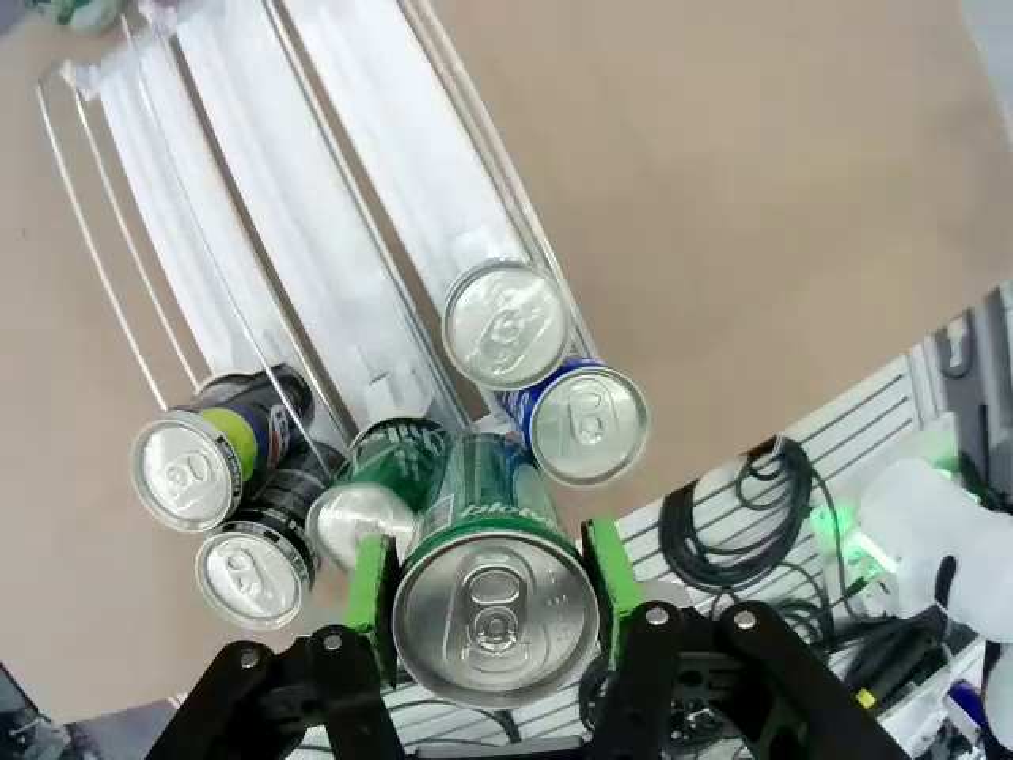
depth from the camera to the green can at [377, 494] 23.4cm
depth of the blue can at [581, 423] 23.2cm
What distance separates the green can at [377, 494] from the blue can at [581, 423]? 9.0cm
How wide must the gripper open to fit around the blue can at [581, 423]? 5.0cm
